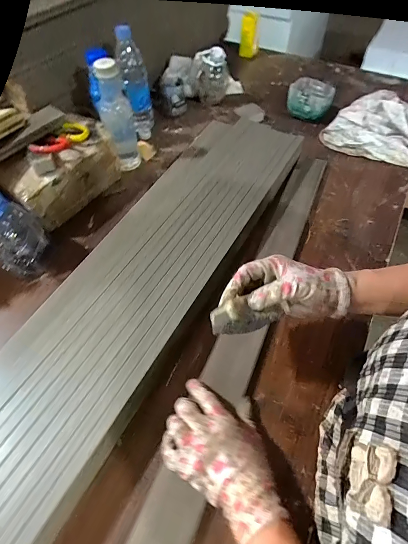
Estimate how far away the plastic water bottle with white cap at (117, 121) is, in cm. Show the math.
Endpoints: (99, 59), (133, 170)
Real span ≈ 24.1 cm
Span in pixels = √((133 - 99)² + (170 - 59)²) = 116 px
Focal length ≈ 320 px
Depth = focal length · real span / span in pixels = 320 · 24.1 / 116 = 66.5 cm
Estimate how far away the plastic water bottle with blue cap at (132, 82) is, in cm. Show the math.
Endpoints: (118, 25), (150, 138)
Real span ≈ 27.5 cm
Span in pixels = √((150 - 118)² + (138 - 25)²) = 117 px
Depth = focal length · real span / span in pixels = 320 · 27.5 / 117 = 75.2 cm
